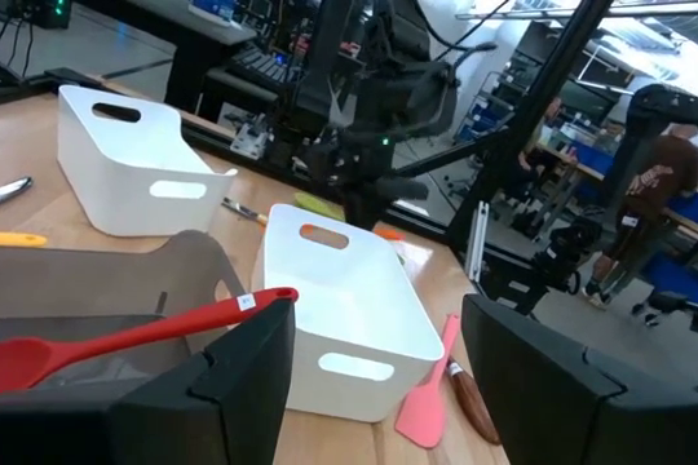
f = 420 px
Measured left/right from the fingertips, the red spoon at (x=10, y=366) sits 19.1 centimetres to the left.
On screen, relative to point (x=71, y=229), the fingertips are lower.
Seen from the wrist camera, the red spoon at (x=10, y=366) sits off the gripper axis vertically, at 9.0 centimetres down.
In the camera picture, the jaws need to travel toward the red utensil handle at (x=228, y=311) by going down.
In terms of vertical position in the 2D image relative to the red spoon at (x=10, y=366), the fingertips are further up.
